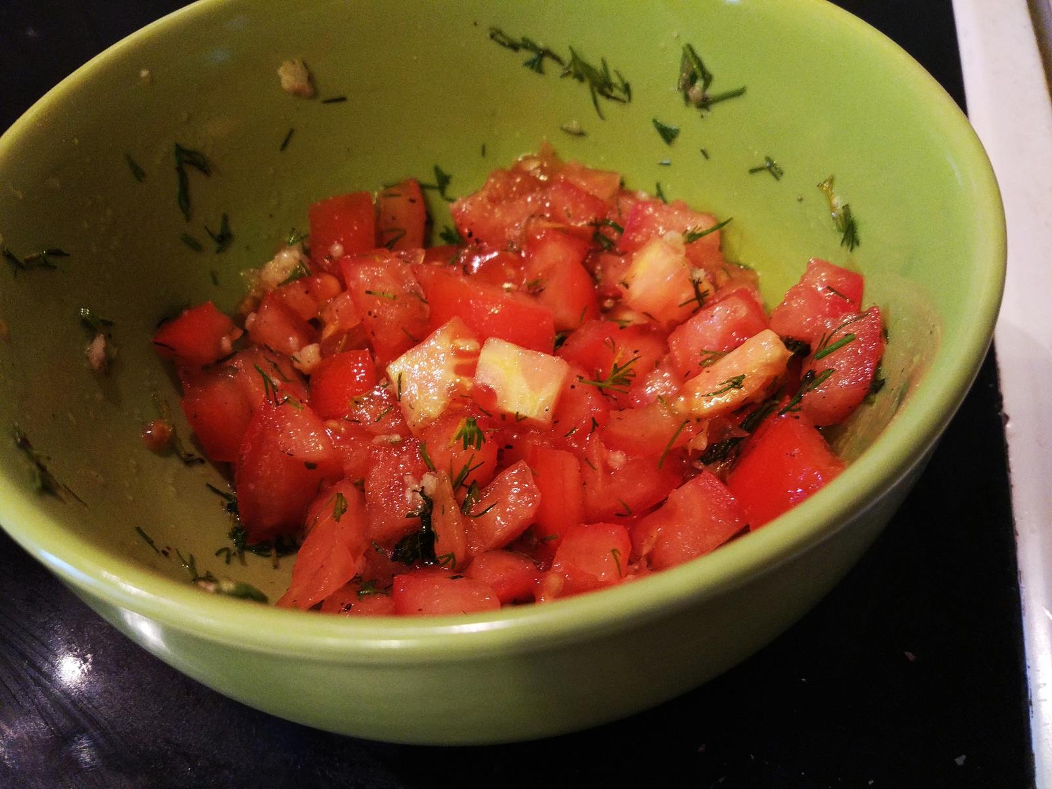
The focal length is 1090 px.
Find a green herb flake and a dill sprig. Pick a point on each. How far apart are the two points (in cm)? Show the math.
Green herb flake: at (184, 178), depth ≈ 17.6 cm
Dill sprig: at (841, 215), depth ≈ 16.1 cm
Gap across the image ≈ 10.2 cm
Depth gap = 17.6 - 16.1 = 1.5 cm
Straight-line distance = √(gap across the image² + depth gap²) = √(10.2² + 1.5²) = 10.3 cm
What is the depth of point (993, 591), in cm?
15.5
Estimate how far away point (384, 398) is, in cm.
16.8
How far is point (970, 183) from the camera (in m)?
0.133
